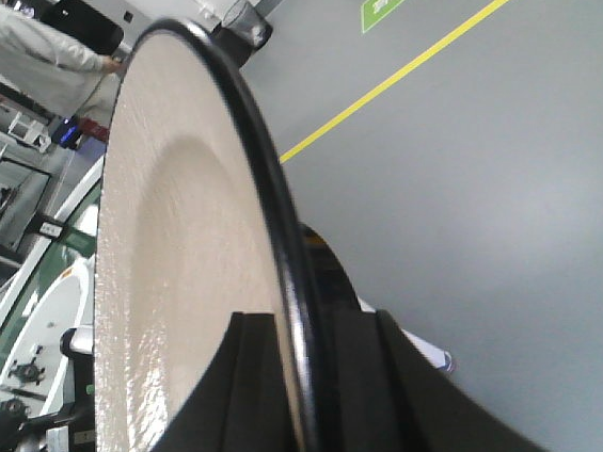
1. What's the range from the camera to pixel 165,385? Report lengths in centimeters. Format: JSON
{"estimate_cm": 21.7}
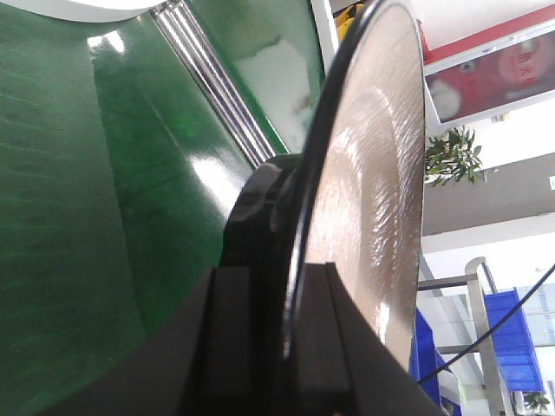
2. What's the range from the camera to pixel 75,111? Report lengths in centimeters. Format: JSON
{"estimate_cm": 37.5}
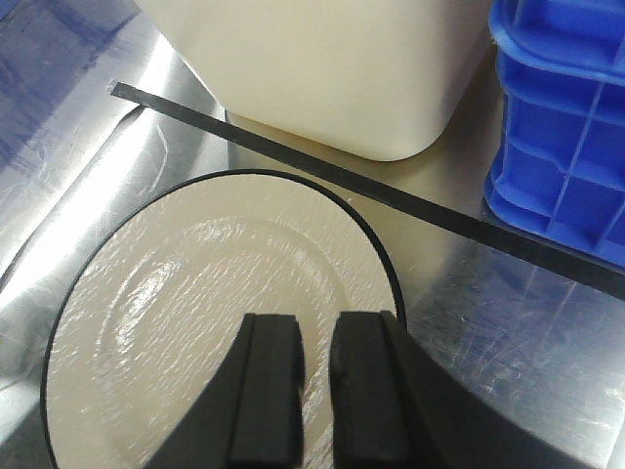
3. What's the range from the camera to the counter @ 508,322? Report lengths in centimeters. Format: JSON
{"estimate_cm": 31.1}
